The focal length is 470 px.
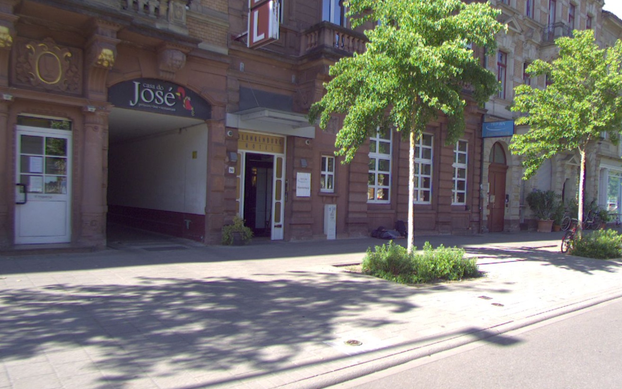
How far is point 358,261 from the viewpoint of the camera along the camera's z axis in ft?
33.4

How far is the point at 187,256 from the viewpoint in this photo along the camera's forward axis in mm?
9673

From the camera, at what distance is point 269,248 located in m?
11.2

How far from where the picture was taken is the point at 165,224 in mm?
14367

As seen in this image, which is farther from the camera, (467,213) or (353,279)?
(467,213)

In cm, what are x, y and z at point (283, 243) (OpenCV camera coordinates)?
(-71, 124, 1217)

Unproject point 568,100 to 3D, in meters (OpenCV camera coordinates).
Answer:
(7.94, -2.80, 14.16)

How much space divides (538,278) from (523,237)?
29.4ft

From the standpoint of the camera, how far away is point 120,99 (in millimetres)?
10587

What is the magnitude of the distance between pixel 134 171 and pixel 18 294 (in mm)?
11233

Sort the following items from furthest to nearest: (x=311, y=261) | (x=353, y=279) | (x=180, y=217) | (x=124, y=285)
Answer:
1. (x=180, y=217)
2. (x=311, y=261)
3. (x=353, y=279)
4. (x=124, y=285)

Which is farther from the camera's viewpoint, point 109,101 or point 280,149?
point 280,149

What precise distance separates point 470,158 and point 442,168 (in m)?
2.23

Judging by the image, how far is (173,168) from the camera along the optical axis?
14.0 m

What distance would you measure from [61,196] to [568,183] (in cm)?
2429

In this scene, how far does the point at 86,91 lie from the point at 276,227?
19.2 ft

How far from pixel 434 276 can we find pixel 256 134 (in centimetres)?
650

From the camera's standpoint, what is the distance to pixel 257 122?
1256 cm

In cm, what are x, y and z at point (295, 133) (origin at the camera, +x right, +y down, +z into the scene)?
(-42, -164, 1333)

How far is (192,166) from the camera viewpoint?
1295cm

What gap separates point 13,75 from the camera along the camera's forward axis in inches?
368

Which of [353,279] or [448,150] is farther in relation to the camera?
[448,150]

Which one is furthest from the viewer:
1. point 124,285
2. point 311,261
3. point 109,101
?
point 109,101
